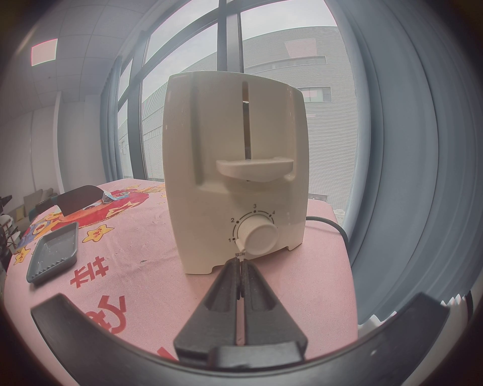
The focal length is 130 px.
**I'm about to grab the lever. How wide is it? Give it in m. Format: JSON**
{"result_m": 0.012}

**Distance from the round dial to the lever? Give it in m. Format: JSON**
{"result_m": 0.049}

